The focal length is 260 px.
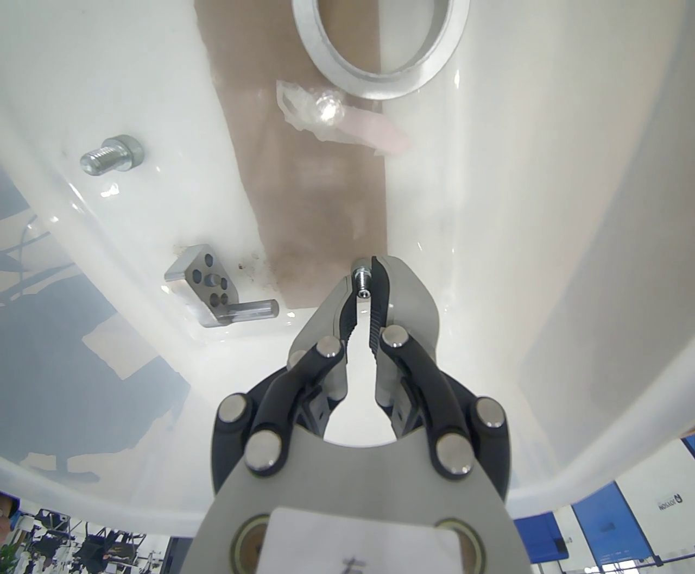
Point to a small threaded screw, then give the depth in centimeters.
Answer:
[360, 276], 12.9 centimeters

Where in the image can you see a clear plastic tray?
(488, 228)

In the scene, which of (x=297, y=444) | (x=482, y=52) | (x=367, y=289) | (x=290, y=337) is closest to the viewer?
(x=297, y=444)

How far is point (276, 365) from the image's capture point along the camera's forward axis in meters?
0.19

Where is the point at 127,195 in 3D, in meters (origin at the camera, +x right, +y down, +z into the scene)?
(-0.100, -0.035, 0.107)

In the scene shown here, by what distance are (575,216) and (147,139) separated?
198 millimetres

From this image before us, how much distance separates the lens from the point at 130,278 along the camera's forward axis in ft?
0.44

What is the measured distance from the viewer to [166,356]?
0.575 feet

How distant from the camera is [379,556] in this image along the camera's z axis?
0.04 m

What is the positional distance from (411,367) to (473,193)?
85 mm

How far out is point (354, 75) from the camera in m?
0.08

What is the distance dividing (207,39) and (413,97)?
73 mm

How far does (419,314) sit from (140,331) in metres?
0.17

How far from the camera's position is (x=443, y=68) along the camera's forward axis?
3.50 inches

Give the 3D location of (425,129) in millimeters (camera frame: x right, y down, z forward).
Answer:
(28, -57, 101)

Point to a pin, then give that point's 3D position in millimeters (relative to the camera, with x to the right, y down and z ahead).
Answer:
(214,289), at (-68, 7, 123)

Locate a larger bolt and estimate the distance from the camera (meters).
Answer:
[112, 156], 0.086 meters

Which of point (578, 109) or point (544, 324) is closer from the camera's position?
point (578, 109)

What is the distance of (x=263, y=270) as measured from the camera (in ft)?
0.45

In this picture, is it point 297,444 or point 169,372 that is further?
point 169,372

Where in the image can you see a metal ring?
[376,82]

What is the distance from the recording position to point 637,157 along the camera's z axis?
11.1 cm
